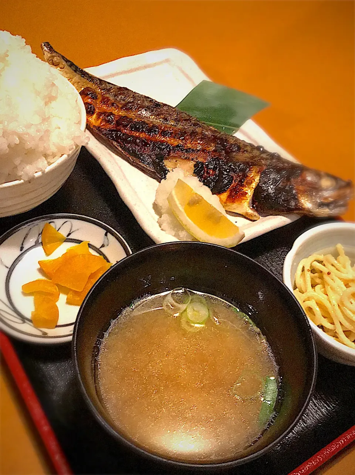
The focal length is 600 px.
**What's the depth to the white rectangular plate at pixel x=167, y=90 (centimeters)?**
roughly 43.1 centimeters

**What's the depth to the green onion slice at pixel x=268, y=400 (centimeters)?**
roughly 29.0 centimeters

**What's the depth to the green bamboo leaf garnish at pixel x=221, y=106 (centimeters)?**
roughly 40.1 centimeters

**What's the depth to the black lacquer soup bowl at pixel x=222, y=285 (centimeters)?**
roughly 31.6 centimeters

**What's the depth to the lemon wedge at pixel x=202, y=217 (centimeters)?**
roughly 35.1 centimeters

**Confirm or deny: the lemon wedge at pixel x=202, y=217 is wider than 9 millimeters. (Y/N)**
Y

